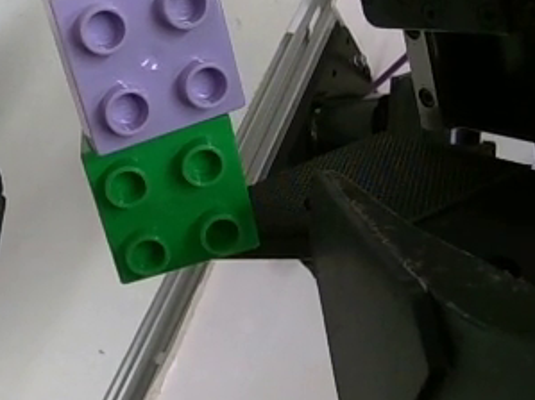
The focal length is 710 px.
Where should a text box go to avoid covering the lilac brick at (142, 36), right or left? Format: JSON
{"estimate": "right"}
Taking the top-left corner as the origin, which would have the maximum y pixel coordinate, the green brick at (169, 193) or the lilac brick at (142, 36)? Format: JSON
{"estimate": "the green brick"}
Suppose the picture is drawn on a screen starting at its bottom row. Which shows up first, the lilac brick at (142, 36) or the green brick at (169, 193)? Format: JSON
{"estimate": "the green brick"}
